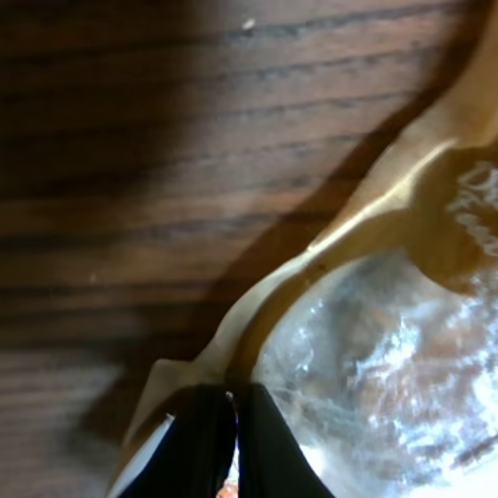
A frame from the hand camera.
the 3d offset from hand to the packet located at (446, 340) in hand frame
Measure in meters. -> Right: 0.049 metres, then up: 0.013 metres, then forward: 0.006 metres
